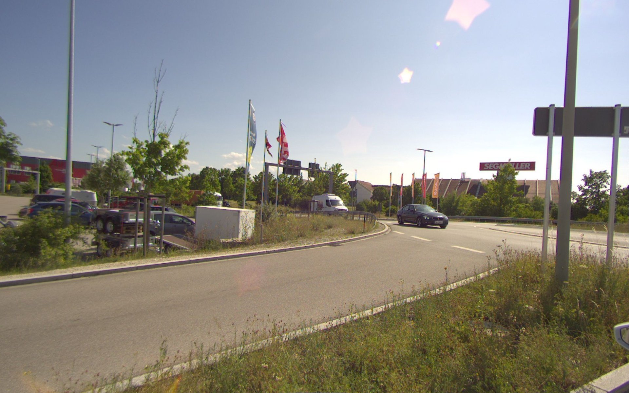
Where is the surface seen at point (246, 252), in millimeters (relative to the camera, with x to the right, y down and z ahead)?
(-1817, 1326, 8357)

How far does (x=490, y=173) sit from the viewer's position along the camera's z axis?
49995 mm

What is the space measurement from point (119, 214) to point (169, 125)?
15.7 ft

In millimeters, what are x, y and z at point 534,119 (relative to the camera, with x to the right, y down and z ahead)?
(3978, -1389, 5889)

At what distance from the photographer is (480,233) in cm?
1486

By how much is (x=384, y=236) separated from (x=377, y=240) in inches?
53.2

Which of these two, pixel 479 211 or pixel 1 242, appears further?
pixel 479 211

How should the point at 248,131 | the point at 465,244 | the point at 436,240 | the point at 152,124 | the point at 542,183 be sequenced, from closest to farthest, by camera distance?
the point at 542,183
the point at 152,124
the point at 465,244
the point at 436,240
the point at 248,131

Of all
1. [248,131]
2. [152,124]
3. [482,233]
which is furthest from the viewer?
[248,131]

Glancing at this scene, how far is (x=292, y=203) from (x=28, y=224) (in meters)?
68.0

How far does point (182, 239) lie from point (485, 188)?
54.3 metres

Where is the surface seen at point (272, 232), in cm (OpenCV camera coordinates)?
(-168, 120, 1208)

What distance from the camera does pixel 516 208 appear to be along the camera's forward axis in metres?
51.4

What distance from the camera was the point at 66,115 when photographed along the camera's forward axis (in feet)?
29.1

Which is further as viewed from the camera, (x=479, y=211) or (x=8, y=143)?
(x=479, y=211)

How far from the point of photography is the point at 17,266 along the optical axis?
7.29 meters

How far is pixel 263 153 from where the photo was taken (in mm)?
26472

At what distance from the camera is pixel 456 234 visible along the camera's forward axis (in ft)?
45.8

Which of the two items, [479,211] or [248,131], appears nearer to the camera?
[248,131]

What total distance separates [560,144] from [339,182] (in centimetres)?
6102

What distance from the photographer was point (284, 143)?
23615 millimetres

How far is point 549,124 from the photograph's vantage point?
5.82 meters

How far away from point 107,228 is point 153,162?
4831 millimetres
